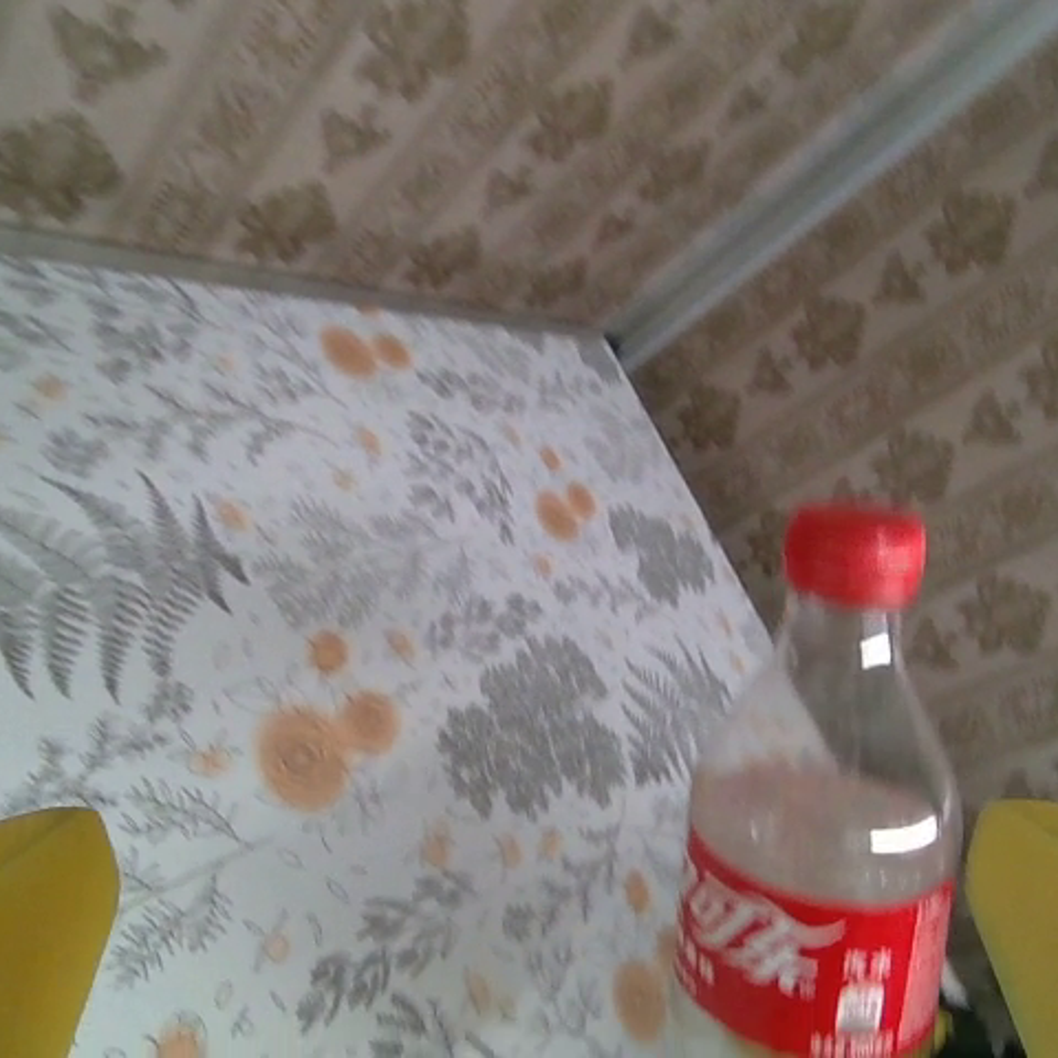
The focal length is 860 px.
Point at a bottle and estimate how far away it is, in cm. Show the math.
Position in the image: (821, 860)
Opposite edges: (695, 773), (958, 800)
Size in the image = √((958 − 695)² + (800 − 773)²) = 264 px
True size ≈ 6.1 cm
Depth = focal length × true size / size in the image = 860 × 6.1 / 264 = 19.9 cm
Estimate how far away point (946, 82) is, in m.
0.676
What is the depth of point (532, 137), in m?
0.556
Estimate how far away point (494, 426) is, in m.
0.611
